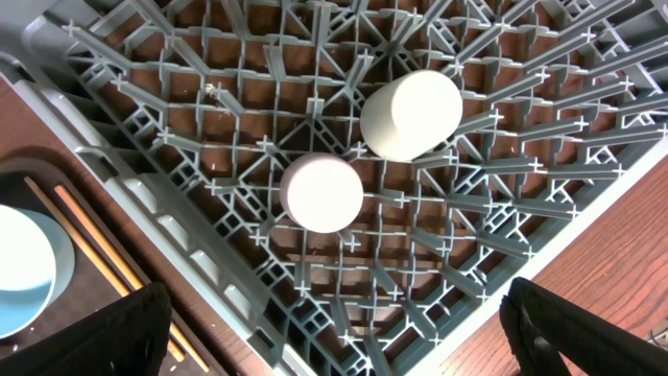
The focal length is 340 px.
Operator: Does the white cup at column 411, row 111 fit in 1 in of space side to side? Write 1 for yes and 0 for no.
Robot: 0
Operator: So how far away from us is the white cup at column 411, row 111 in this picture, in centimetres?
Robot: 25.7 cm, roughly.
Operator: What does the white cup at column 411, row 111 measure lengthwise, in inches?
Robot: Estimated 3.6 in.
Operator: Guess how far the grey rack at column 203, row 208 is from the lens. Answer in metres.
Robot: Its depth is about 0.345 m.
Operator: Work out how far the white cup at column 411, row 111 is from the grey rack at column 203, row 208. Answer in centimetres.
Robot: 22.5 cm
